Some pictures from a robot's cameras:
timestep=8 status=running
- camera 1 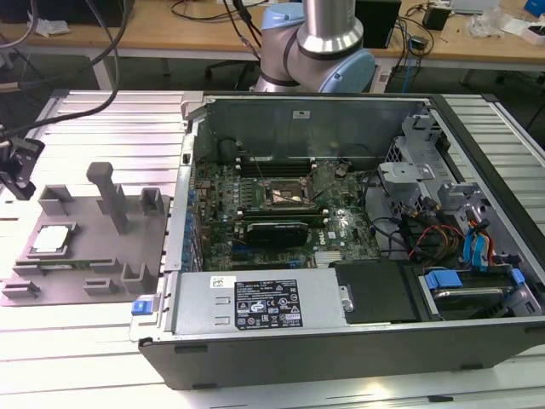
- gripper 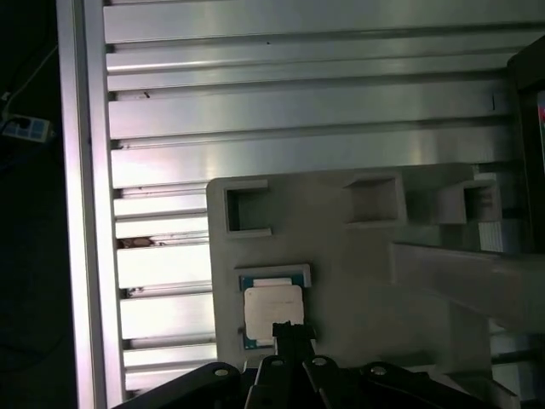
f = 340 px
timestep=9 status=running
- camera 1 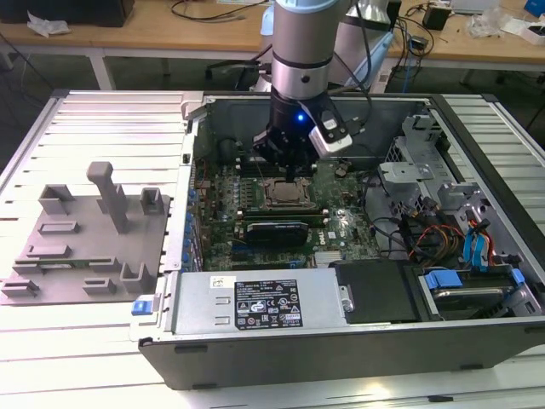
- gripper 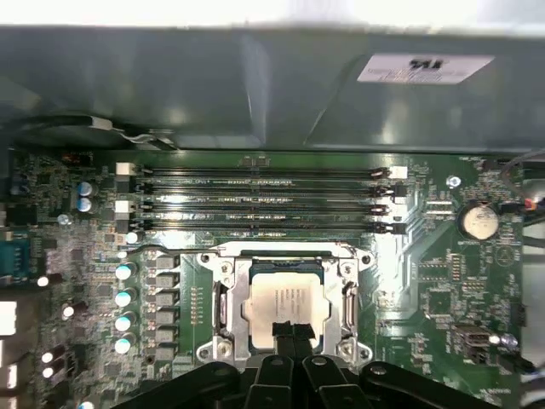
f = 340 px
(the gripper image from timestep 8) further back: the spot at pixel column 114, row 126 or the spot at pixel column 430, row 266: The spot at pixel column 114, row 126
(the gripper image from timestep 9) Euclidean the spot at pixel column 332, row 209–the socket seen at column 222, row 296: 8.2 cm
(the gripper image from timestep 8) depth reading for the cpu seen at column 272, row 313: 24.7 cm
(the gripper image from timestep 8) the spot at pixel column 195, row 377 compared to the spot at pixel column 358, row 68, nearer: The spot at pixel column 195, row 377
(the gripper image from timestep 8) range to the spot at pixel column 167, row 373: 26.4 cm
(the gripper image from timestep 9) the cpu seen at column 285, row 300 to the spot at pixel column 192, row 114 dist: 11.2 cm
